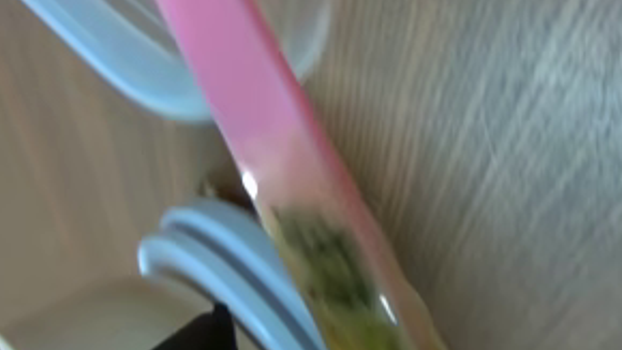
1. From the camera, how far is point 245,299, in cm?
28.8 centimeters.
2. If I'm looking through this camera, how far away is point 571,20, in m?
0.132 meters from the camera.
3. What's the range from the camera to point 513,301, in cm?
Roughly 20.6 centimeters from the viewpoint.
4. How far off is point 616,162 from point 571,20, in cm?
Best guess: 3.4 centimeters.
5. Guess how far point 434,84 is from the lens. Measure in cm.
It's about 17.8 centimeters away.
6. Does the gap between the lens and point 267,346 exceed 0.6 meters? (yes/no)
no
